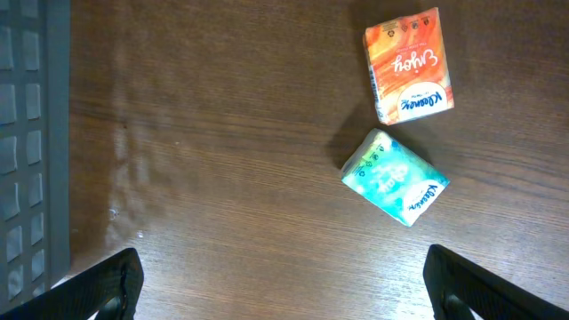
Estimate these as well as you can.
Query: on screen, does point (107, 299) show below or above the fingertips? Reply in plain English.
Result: In the photo, point (107, 299) is below the fingertips.
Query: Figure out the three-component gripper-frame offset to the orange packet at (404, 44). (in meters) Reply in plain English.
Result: To get to the orange packet at (404, 44): 0.087 m right, 0.056 m up and 0.156 m forward.
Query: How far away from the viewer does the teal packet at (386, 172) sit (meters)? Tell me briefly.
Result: Looks like 0.235 m.
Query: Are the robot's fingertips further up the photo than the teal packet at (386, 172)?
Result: No.
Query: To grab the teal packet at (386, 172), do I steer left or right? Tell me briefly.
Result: My answer: right.
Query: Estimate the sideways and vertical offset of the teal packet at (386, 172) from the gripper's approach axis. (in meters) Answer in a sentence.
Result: The in-plane displacement from the gripper axis to the teal packet at (386, 172) amounts to 0.082 m right and 0.040 m down.
